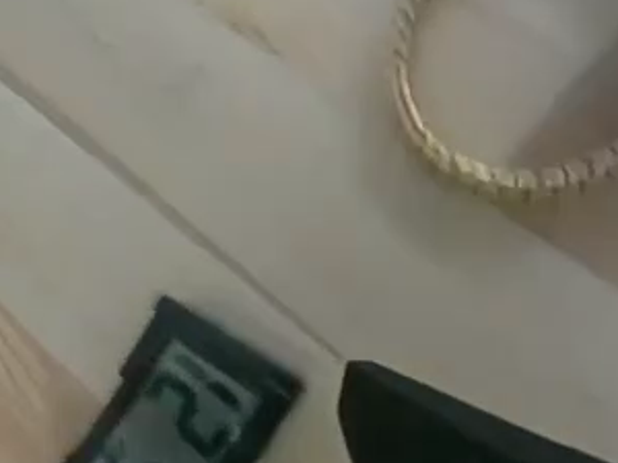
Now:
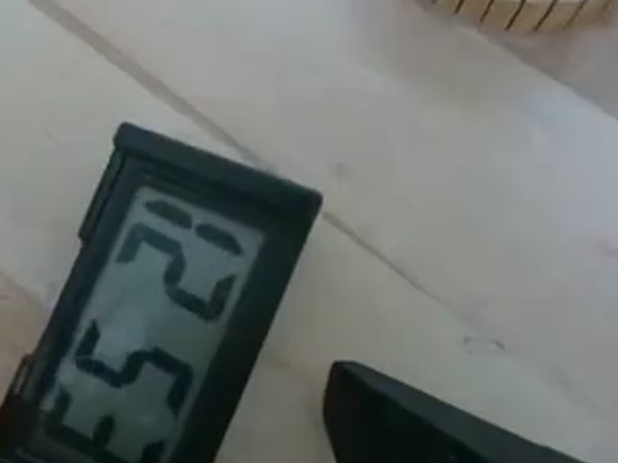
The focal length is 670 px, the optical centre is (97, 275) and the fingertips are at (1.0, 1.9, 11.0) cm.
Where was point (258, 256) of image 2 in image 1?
[252, 415]
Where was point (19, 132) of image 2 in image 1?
[89, 273]
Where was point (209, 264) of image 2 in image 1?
[213, 413]
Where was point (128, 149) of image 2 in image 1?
[164, 315]
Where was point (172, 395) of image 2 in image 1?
out of view
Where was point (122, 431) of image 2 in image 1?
out of view
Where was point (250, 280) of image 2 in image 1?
[241, 433]
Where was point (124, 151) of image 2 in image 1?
[161, 316]
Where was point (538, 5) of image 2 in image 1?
[516, 193]
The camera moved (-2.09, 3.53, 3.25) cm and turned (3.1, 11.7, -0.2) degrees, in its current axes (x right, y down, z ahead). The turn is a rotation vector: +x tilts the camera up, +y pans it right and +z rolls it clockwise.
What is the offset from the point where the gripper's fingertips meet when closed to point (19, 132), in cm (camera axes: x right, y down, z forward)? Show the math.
Match in image 1: (89, 273)
Lens distortion: small
Corrected for the turn = (89, 273) rotated by (-3.1, -11.7, 0.2) degrees = (-50, 310)
Parallax in y = 310 - 132 = 178 px
Pixels from centre = 310 - 275 = 35 px
Depth = (focal length * move down - pixels from centre * move ahead) / parallax = (670 * 3.53 - 35 * 3.25) / 178 = (2365.1 - 113.75) / 178 = 2251.35 / 178 = 12.6 cm
Right of the camera = (x - centre x) * depth / focal length = (19 - 97) * 12.6 / 670 = -1.5 cm
Down from the camera = (y - centre y) * depth / focal length = (132 - 275) * 12.6 / 670 = -2.7 cm
From the fingertips = (right, down, depth) - fingertips = (-1.5, -2.7, 12.6) - (1.0, 1.9, 11.0) = (-2.5, -4.6, 1.6) cm
Between the fingers? no
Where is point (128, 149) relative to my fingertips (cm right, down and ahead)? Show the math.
Match in image 1: (164, 315)
Lens distortion: small
Corrected for the turn = (164, 315) rotated by (-3.1, -11.7, 0.2) degrees = (26, 352)
Parallax in y = 352 - 149 = 203 px
Pixels from centre = 352 - 275 = 77 px
Depth = (focal length * move down - pixels from centre * move ahead) / parallax = (670 * 3.53 - 77 * 3.25) / 203 = (2365.1 - 250.25) / 203 = 2114.85 / 203 = 10.4 cm
Right of the camera = (x - centre x) * depth / focal length = (128 - 97) * 10.4 / 670 = 0.5 cm
Down from the camera = (y - centre y) * depth / focal length = (149 - 275) * 10.4 / 670 = -2.0 cm
From the fingertips = (right, down, depth) - fingertips = (0.5, -2.0, 10.4) - (1.0, 1.9, 11.0) = (-0.5, -3.9, -0.6) cm
Between the fingers? no
